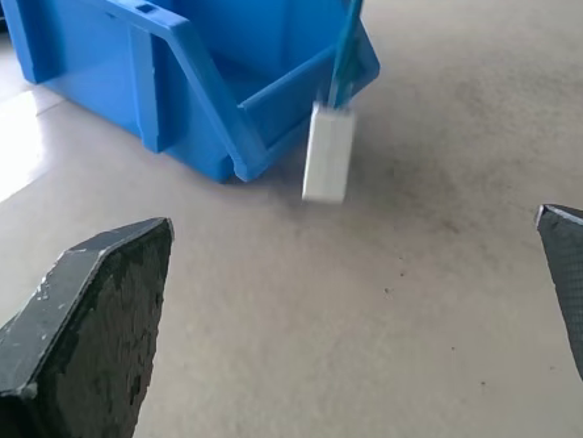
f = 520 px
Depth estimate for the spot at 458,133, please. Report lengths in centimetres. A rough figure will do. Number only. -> 29
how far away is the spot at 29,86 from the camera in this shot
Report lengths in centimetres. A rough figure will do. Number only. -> 28
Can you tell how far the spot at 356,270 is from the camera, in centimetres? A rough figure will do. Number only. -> 22
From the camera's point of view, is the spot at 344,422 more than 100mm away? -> yes
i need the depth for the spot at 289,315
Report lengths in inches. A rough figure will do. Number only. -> 8
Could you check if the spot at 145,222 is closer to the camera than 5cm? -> no
